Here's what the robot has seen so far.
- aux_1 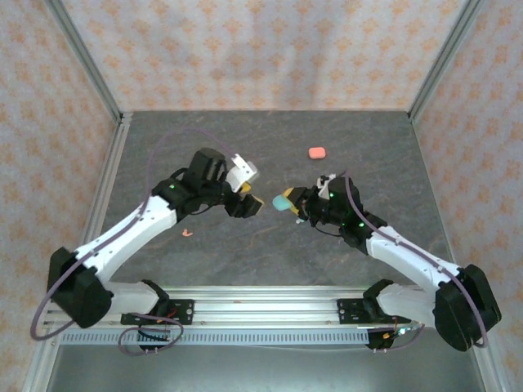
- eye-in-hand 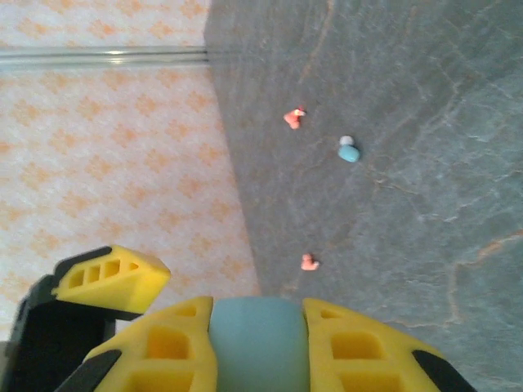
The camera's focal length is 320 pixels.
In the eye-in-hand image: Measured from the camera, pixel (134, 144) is 74.7 centimetres away.
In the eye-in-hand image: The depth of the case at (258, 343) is 6.6 centimetres.
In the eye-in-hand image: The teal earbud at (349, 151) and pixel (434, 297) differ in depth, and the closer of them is pixel (434, 297).
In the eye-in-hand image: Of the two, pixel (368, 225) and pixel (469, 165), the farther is pixel (368, 225).
